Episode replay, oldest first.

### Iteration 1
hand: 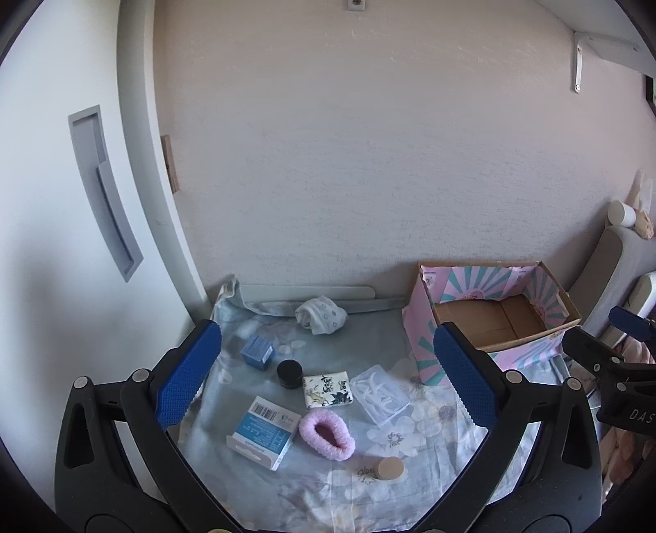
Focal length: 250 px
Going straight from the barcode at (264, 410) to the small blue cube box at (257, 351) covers 8.8 cm.

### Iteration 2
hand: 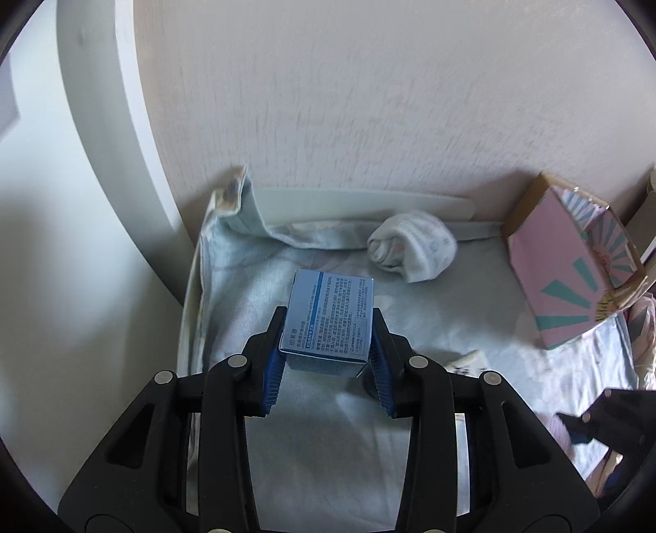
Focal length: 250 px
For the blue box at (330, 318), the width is 3.6 cm.
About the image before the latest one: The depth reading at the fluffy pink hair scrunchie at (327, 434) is 25.2 cm.
